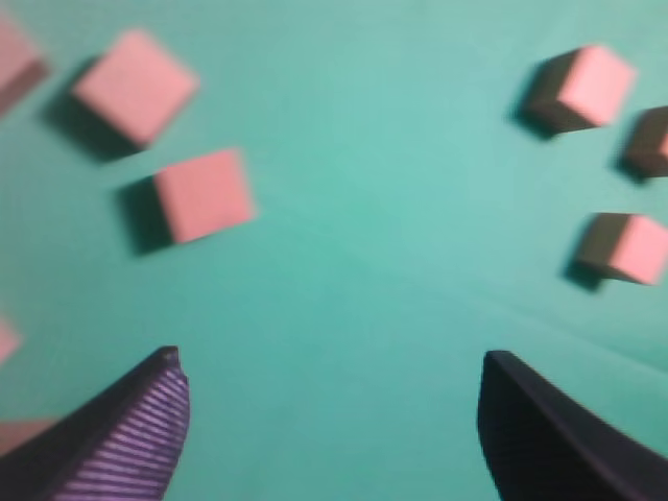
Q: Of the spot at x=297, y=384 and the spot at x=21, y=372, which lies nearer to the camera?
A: The closer one is the spot at x=21, y=372.
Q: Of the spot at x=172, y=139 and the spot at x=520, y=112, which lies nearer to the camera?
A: The closer one is the spot at x=172, y=139.
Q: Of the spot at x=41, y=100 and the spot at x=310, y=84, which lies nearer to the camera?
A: The closer one is the spot at x=41, y=100.
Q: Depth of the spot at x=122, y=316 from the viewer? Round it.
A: About 22 cm.
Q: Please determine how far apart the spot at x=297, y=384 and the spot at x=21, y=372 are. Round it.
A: approx 12 cm
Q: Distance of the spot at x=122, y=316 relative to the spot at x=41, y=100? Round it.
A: Approximately 9 cm.
